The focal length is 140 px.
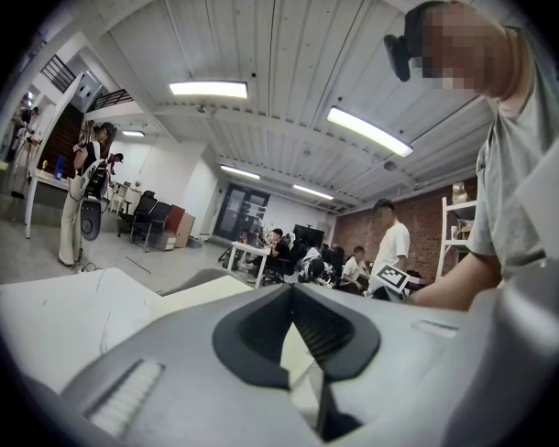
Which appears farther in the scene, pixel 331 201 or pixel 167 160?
pixel 331 201

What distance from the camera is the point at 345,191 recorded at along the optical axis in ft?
12.887

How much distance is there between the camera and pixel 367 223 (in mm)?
3600

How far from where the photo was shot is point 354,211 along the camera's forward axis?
4.188 m

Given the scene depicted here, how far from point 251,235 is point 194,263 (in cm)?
144.1

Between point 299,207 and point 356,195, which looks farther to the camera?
point 299,207

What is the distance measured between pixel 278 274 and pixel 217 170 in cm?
380.6

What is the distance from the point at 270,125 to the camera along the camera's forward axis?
6.516 feet

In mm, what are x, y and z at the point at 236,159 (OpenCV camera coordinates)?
(-1322, -1943, 3906)

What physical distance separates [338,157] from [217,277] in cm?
290.0

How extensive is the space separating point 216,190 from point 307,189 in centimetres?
306.2

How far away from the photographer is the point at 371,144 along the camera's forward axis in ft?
6.055

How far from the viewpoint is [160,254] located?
227.2 cm

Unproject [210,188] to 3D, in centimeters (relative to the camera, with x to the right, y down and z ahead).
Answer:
(-228.9, -114.6, 422.4)

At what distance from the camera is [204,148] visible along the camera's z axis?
3.187 metres

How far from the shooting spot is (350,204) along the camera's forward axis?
14.295 ft

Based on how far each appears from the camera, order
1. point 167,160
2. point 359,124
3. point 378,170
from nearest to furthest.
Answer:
point 359,124 < point 378,170 < point 167,160

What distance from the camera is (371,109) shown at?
1.248 m

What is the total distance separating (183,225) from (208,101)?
2802 millimetres

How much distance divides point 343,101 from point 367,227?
10.981ft

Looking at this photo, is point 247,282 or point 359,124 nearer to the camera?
point 359,124

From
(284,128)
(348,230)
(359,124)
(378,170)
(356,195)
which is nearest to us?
(359,124)

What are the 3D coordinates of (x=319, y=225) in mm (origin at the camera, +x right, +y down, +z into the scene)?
(1411, 87, 4755)
